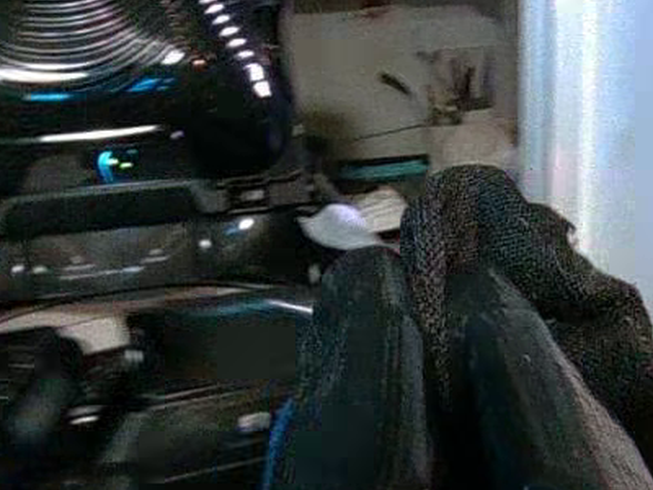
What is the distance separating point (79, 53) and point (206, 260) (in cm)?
27.2

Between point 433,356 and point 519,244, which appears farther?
point 519,244

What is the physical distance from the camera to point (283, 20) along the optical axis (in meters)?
0.727

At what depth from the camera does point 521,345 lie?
6.9 cm

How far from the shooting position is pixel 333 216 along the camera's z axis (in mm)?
663

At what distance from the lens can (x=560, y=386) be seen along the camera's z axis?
0.065 meters

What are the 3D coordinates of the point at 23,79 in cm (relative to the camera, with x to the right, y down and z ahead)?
(-30.9, -17.0, 69.2)

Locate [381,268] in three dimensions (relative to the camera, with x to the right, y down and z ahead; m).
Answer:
(0.007, 0.003, 0.085)

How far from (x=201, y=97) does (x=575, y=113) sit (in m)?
0.475

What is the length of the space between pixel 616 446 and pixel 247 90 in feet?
2.340

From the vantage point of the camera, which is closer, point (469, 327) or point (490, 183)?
point (469, 327)

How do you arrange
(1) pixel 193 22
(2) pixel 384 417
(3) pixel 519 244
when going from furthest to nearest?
1. (1) pixel 193 22
2. (3) pixel 519 244
3. (2) pixel 384 417

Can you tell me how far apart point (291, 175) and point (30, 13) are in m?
0.316

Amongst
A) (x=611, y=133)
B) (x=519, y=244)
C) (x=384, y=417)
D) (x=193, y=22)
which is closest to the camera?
(x=384, y=417)

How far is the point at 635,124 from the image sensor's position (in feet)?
1.058

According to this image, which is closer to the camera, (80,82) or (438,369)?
(438,369)

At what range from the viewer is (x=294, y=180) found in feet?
2.604

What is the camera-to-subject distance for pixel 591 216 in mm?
368

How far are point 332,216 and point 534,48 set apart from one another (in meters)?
0.321

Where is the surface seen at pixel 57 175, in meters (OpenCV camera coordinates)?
(-0.307, -0.080, 0.775)

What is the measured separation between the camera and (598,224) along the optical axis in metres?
0.364

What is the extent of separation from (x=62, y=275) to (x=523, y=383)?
0.811 metres

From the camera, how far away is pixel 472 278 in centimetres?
8.8
